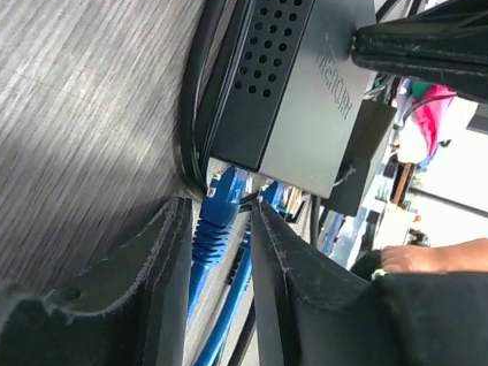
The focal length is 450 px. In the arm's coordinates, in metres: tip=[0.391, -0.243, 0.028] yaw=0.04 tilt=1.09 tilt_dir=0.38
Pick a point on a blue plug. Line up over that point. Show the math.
Blue plug: pixel (226, 189)
Where the gripper would land: (218, 206)
Offset right in the image ≈ 0.004 m
Offset up in the image ≈ 0.004 m
Image right, in the arm's axes = (cos(yaw), sin(yaw)) = (cos(0.04), sin(0.04)) = (0.999, 0.040)
Image up, in the arm's axes = (-sin(yaw), cos(yaw)) = (-0.040, 0.999)
Move = offset right × image right + offset up × image up = 0.004 × (0.999, 0.040) + 0.004 × (-0.040, 0.999) = (0.004, 0.004) m
New position = tip + move = (0.391, -0.243) + (0.004, 0.004) = (0.395, -0.239) m
Length of the move = √(0.004² + 0.004²) = 0.006 m
Already lined up (within 0.02 m)? 0.006 < 0.02, so yes
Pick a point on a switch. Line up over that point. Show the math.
Switch: pixel (309, 23)
Where the gripper would land: (218, 206)
Offset right in the image ≈ 0.035 m
Offset up in the image ≈ 0.054 m
Image right, in the arm's axes = (cos(yaw), sin(yaw)) = (cos(0.04), sin(0.04)) = (0.999, 0.040)
Image up, in the arm's axes = (-sin(yaw), cos(yaw)) = (-0.040, 0.999)
Move = offset right × image right + offset up × image up = 0.035 × (0.999, 0.040) + 0.054 × (-0.040, 0.999) = (0.033, 0.055) m
New position = tip + move = (0.391, -0.243) + (0.033, 0.055) = (0.424, -0.188) m
Length of the move = √(0.033² + 0.055²) = 0.064 m
Already lined up (within 0.02 m)? 0.064 ≥ 0.02, so no
